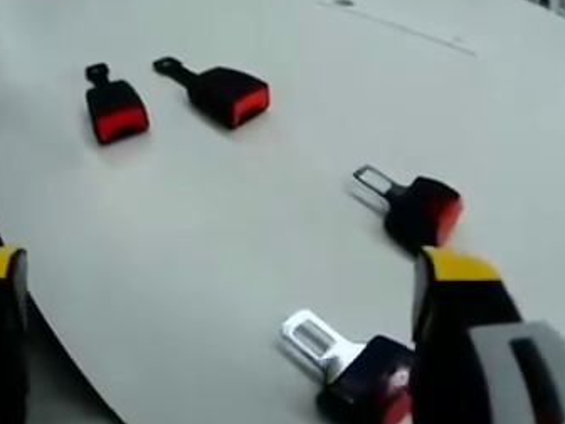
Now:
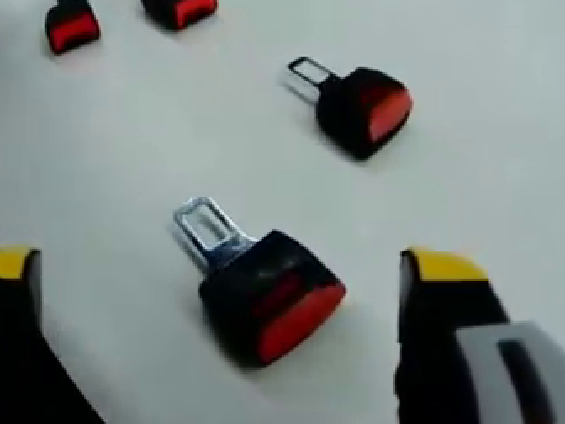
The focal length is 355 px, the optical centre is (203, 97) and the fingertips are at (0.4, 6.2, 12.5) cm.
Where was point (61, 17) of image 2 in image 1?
[105, 105]
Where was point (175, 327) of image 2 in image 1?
out of view
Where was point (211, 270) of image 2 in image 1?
[325, 379]
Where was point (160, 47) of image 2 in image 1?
[216, 146]
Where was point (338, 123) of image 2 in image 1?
[405, 231]
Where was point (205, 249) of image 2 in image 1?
[318, 361]
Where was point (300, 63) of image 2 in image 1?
[364, 171]
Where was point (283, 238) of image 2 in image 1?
[387, 342]
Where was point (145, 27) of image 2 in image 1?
[194, 120]
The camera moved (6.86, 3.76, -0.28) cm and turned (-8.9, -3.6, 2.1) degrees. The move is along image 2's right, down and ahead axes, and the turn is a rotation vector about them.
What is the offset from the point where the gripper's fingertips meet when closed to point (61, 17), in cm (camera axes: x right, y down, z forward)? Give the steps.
Same point in image 1: (105, 105)
Lens distortion: too large to triangulate
Depth ≈ 30.8 cm
Right of the camera ≈ -13.4 cm
Down from the camera ≈ -7.5 cm
Offset = (right, down, depth) − fingertips = (-13.4, -7.5, 30.8) − (0.4, 6.2, 12.5) = (-13.8, -13.7, 18.3) cm
Between the fingers? no
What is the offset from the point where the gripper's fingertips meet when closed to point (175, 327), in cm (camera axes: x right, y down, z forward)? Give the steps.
Same point in image 1: out of view, so can't triangulate
Depth ≈ 13.7 cm
Right of the camera ≈ -1.3 cm
Down from the camera ≈ 10.5 cm
Offset = (right, down, depth) − fingertips = (-1.3, 10.5, 13.7) − (0.4, 6.2, 12.5) = (-1.7, 4.3, 1.2) cm
Between the fingers? no
